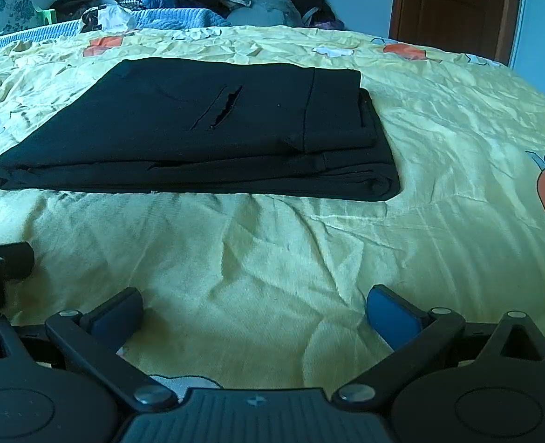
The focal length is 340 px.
Of point (303, 198) and point (115, 106), nearest the camera position is point (303, 198).
Of point (437, 188) and point (110, 108), nearest the camera position is point (437, 188).
Of point (227, 75) and point (306, 5), nearest the camera position is point (227, 75).
